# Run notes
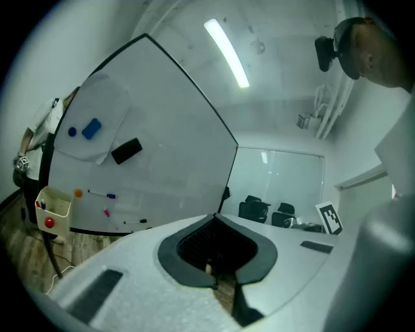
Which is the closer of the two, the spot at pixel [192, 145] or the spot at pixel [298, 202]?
spot at pixel [192, 145]
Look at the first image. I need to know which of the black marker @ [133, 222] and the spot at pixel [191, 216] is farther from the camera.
spot at pixel [191, 216]
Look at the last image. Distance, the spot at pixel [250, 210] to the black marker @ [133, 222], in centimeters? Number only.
102
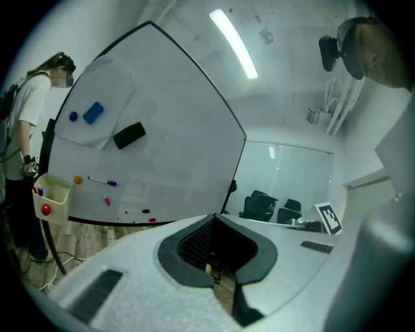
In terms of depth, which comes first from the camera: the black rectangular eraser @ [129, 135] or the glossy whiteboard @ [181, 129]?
black rectangular eraser
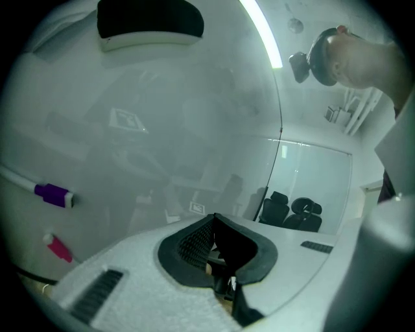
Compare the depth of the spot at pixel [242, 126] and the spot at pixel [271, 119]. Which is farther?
spot at pixel [271, 119]
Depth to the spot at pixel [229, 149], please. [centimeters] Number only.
20
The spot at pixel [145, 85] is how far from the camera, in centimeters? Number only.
7
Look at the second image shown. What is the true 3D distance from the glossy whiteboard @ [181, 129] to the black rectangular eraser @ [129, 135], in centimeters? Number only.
24
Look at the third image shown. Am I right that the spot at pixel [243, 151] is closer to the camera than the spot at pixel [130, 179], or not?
no
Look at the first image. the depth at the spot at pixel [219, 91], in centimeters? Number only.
224
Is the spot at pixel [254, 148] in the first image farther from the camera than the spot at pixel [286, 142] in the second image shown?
yes
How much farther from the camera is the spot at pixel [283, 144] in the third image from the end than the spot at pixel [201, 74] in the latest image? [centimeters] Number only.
198
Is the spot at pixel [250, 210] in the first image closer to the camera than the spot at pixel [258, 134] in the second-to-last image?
yes
